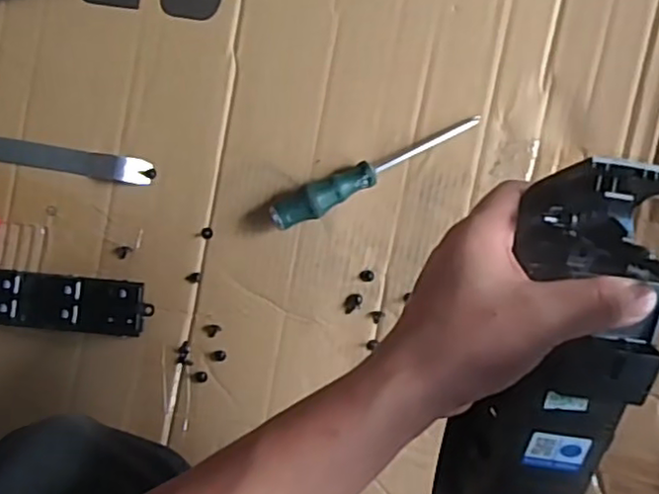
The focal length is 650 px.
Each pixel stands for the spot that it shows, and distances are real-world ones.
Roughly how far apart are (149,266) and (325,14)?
278 millimetres

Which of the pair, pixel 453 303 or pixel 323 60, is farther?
pixel 323 60

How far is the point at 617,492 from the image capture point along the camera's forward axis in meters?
0.56

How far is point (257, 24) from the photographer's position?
1.937 feet

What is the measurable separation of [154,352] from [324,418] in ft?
1.04

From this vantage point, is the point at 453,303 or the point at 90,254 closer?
the point at 453,303

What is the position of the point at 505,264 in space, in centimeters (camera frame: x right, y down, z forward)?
(7.9, 0.8, 32.0)

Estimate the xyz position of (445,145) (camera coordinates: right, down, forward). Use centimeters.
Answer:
(9.7, -8.9, 59.7)

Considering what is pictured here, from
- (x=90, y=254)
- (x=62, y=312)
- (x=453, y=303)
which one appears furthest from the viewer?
(x=90, y=254)

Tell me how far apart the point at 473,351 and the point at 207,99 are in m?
0.39

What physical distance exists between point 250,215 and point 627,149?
0.32 metres

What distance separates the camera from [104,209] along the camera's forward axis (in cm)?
58.2

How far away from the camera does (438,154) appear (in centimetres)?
59.7

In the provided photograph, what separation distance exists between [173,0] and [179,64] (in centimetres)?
6.1

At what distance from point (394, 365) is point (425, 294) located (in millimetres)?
39

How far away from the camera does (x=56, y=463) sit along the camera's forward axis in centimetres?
33.8

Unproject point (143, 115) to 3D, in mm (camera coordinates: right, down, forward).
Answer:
(-174, -124, 585)

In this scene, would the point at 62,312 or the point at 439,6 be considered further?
the point at 439,6

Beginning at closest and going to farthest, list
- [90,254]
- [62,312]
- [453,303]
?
[453,303], [62,312], [90,254]

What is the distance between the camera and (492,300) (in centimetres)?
30.0

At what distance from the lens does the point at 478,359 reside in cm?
29.6

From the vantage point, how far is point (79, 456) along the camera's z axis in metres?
0.35

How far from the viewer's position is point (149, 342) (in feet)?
1.88
